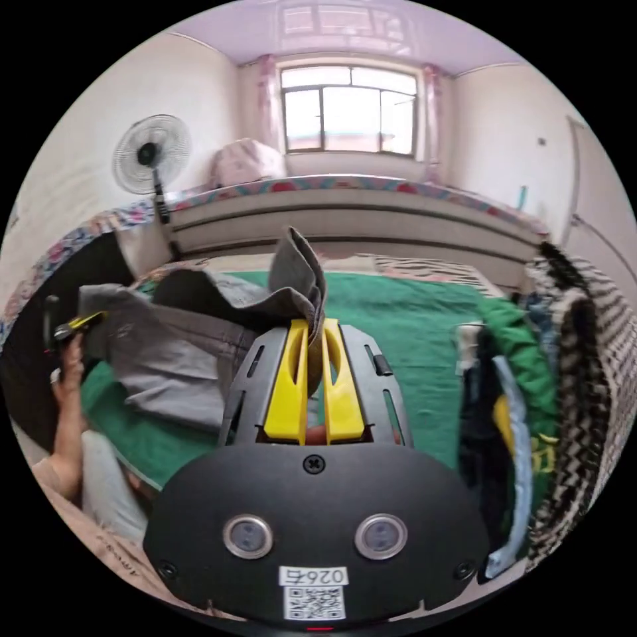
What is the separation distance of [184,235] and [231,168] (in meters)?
1.370

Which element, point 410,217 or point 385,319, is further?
point 410,217

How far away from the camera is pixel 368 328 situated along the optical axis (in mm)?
646

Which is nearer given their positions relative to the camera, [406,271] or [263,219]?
[406,271]

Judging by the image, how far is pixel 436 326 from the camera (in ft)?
2.119

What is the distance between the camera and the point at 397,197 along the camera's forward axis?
132.1cm

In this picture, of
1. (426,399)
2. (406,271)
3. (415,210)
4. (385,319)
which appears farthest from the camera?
(415,210)

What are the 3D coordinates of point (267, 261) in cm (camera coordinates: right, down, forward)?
(-32.5, -37.4, 106.7)

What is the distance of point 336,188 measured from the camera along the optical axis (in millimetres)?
1302

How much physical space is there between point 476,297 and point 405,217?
1.070 metres

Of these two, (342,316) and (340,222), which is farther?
(340,222)

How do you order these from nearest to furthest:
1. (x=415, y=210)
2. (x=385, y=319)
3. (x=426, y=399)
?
(x=426, y=399)
(x=385, y=319)
(x=415, y=210)

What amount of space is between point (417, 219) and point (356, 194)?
0.611m

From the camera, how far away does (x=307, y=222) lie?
1504 millimetres

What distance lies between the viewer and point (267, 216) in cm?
145.8

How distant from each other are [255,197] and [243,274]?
3.046ft

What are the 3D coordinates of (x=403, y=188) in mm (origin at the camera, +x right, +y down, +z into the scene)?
(693, -1148, 1259)

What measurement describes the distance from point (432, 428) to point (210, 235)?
2127 millimetres

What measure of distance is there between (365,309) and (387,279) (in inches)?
9.83

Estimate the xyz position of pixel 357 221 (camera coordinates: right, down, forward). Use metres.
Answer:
(0.317, -0.901, 1.493)

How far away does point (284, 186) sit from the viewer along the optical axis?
128.1 cm

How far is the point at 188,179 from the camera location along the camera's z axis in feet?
5.329

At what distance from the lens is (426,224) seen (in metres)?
1.455
